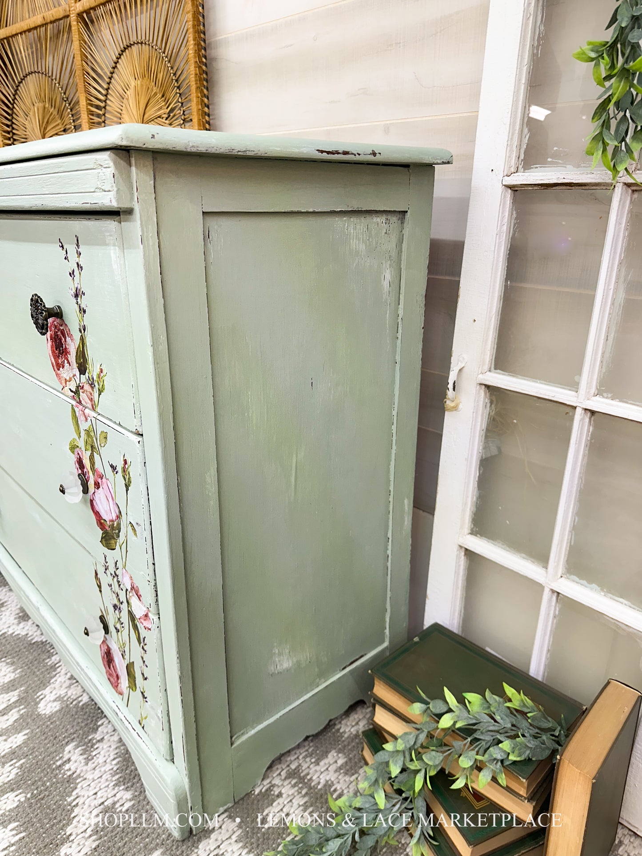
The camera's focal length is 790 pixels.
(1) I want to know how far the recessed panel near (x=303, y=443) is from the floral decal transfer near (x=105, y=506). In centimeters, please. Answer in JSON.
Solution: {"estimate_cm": 22.9}
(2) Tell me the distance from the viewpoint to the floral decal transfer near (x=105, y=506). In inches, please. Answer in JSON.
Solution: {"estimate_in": 34.2}
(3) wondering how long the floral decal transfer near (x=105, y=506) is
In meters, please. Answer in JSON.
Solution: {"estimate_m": 0.542}
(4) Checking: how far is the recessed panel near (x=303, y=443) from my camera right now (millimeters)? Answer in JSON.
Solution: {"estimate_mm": 884}
